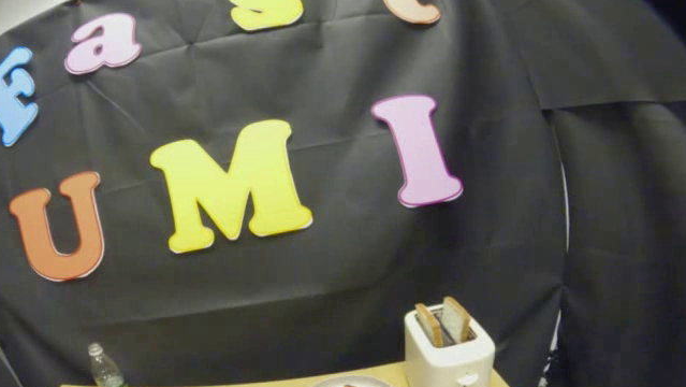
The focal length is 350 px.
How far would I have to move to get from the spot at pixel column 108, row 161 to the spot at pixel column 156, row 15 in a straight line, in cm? 53.8 cm.
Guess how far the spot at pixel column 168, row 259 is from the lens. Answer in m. 0.755 m.
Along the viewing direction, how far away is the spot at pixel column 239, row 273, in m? 0.784 m.
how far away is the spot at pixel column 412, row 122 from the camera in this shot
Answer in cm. 87.8 cm.
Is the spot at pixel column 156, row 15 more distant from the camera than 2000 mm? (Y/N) N.
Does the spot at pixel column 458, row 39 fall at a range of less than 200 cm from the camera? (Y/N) Y.
